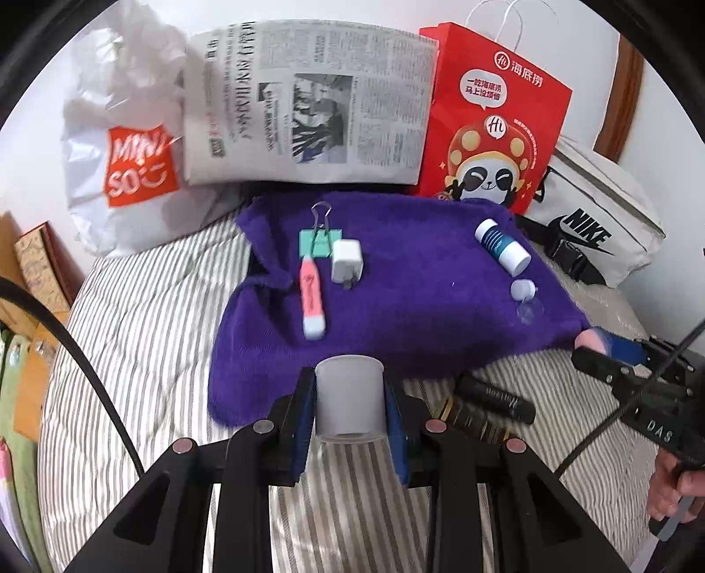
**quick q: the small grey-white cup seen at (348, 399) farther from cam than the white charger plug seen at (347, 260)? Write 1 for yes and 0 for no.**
0

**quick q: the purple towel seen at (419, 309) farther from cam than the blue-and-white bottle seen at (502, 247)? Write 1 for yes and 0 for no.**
0

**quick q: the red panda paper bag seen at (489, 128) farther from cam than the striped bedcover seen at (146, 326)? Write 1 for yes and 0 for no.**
1

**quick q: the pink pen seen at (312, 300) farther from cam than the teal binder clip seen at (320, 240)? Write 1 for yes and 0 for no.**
0

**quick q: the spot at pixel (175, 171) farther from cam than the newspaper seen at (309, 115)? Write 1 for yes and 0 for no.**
0

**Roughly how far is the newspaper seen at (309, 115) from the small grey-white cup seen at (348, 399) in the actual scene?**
26.5 cm

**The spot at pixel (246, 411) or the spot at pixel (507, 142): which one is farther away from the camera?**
the spot at pixel (507, 142)

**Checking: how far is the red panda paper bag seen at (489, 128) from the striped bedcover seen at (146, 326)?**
44.7 cm

